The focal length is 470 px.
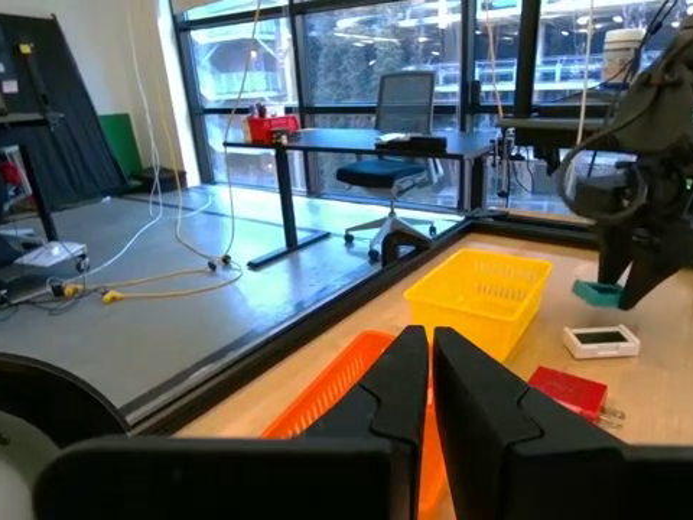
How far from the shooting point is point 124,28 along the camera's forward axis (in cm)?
448.1

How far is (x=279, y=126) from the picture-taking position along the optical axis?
2.70m

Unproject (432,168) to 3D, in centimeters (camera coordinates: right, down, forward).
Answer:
(55.5, -58.7, 297.3)

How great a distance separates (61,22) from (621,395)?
513.0cm

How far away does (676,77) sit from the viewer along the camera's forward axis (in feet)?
1.18

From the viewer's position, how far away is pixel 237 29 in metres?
4.26

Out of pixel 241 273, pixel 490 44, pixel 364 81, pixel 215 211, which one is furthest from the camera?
pixel 215 211

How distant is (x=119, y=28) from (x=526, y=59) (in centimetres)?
444.2

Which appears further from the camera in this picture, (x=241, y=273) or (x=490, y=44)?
(x=490, y=44)

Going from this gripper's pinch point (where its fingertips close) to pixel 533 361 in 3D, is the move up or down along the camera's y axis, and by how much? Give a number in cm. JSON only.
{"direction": "down", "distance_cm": 7.7}

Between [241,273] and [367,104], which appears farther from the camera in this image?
[367,104]

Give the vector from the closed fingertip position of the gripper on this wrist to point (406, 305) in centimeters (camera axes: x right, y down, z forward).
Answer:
(5.4, 3.5, 45.2)

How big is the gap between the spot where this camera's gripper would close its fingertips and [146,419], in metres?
0.34

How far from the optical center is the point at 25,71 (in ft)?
9.14

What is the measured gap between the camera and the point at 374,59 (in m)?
3.72

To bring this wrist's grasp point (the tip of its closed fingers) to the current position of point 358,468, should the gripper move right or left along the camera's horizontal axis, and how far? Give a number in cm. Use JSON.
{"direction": "left", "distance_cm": 1.8}

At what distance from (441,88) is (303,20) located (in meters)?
1.34

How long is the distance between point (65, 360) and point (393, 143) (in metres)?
1.76

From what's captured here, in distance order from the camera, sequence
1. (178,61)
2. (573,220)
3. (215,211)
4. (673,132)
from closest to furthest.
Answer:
1. (673,132)
2. (573,220)
3. (215,211)
4. (178,61)

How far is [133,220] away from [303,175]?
152.2cm

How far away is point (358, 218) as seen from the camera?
3804 millimetres

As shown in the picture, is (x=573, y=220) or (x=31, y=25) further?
(x=31, y=25)

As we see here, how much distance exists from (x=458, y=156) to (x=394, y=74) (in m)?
1.60

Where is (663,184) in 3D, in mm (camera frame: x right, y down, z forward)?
(297, -71, 414)

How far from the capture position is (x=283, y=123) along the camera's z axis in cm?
271.8

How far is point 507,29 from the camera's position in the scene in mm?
3132

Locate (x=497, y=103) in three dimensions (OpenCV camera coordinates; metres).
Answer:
(1.105, -1.145, 3.342)
